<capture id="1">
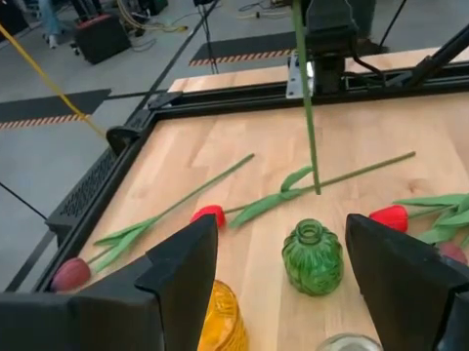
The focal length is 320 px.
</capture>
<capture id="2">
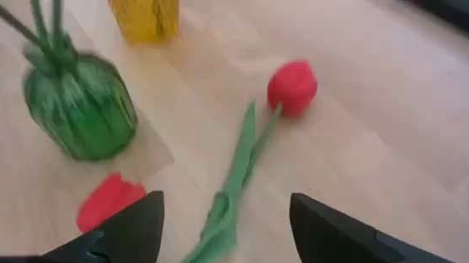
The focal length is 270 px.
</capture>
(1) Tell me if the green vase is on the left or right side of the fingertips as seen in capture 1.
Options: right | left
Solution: right
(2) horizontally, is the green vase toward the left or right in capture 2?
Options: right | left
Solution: left
